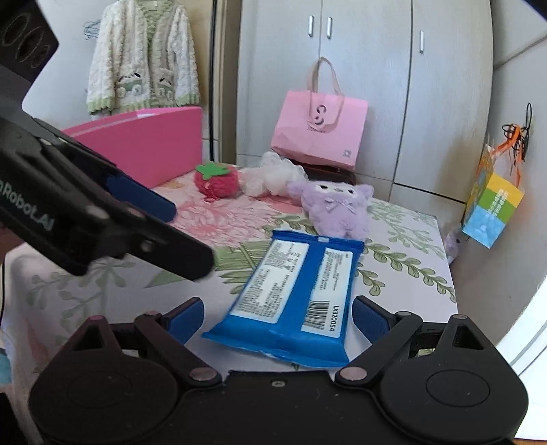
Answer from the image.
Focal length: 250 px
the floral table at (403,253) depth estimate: 24.2 cm
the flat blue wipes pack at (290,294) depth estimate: 15.9 cm
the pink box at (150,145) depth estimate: 31.1 cm
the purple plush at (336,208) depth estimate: 24.2 cm
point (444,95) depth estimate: 67.0 cm
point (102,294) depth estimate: 16.5 cm
